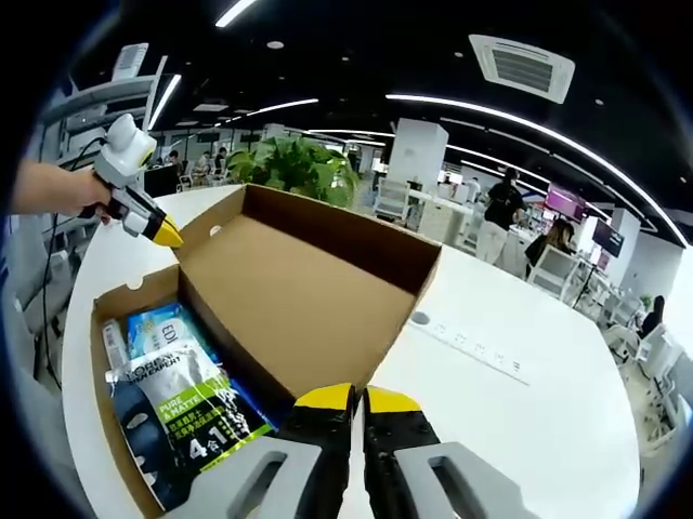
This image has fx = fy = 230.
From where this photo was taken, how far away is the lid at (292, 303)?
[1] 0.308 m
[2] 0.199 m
[2] 0.199 m
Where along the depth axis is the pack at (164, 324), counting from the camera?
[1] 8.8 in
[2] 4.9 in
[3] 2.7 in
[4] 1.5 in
[1] 8.8 in
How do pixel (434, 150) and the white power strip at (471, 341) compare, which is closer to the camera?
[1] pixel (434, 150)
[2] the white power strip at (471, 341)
[2] the white power strip at (471, 341)
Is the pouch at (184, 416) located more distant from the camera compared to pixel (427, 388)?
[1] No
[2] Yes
[1] No
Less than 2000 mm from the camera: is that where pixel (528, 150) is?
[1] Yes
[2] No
[2] No
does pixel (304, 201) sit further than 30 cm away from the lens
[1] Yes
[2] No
[2] No
